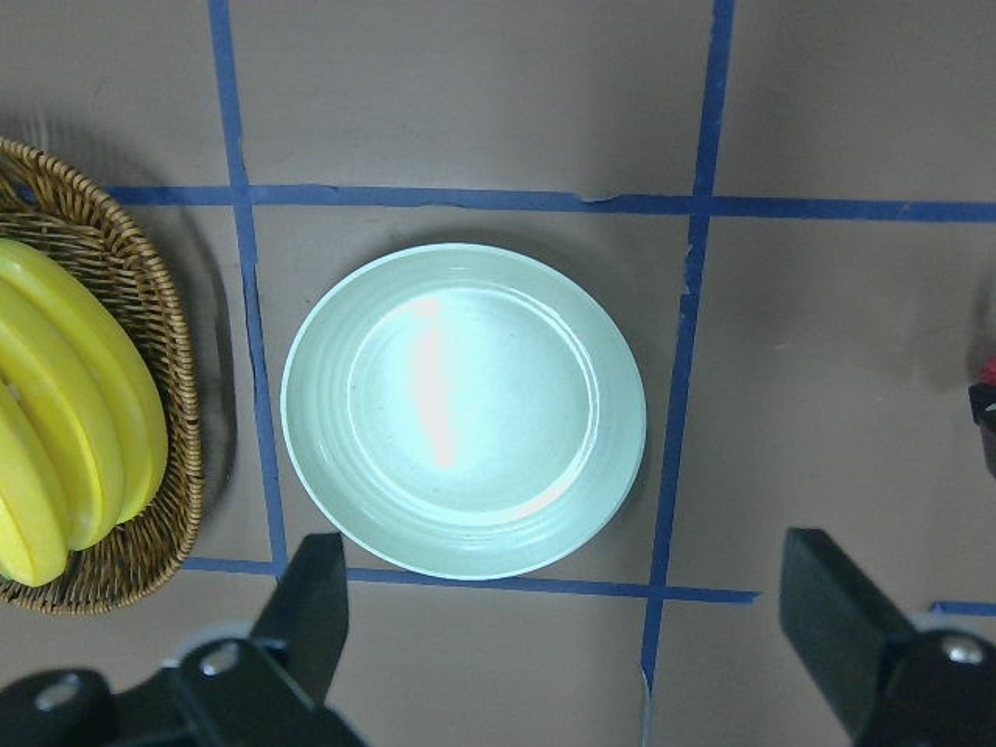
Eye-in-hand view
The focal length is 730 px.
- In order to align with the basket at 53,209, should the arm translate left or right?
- left
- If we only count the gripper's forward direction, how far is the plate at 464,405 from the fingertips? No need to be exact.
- ~25 centimetres
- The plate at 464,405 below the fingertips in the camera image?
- no
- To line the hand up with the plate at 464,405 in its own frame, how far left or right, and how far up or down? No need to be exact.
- left by 4 centimetres / down by 3 centimetres
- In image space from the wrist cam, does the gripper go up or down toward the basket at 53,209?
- up
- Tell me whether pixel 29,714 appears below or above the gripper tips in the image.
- below
